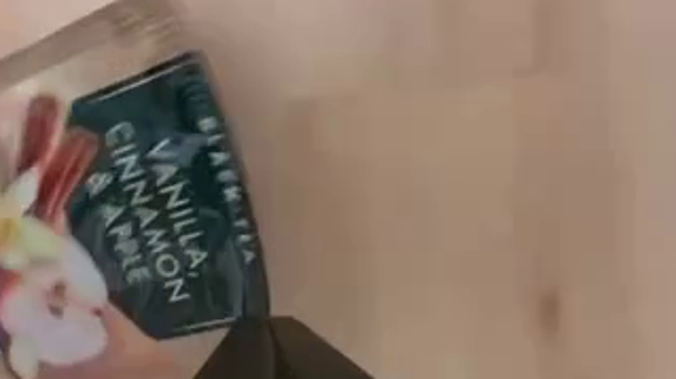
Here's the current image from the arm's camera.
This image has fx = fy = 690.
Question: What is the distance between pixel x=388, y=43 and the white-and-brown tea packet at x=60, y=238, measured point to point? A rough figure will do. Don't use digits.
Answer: sixty-seven millimetres

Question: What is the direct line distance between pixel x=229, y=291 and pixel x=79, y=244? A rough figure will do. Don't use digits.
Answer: twenty-six millimetres

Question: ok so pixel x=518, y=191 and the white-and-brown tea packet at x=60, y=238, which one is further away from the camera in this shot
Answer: pixel x=518, y=191

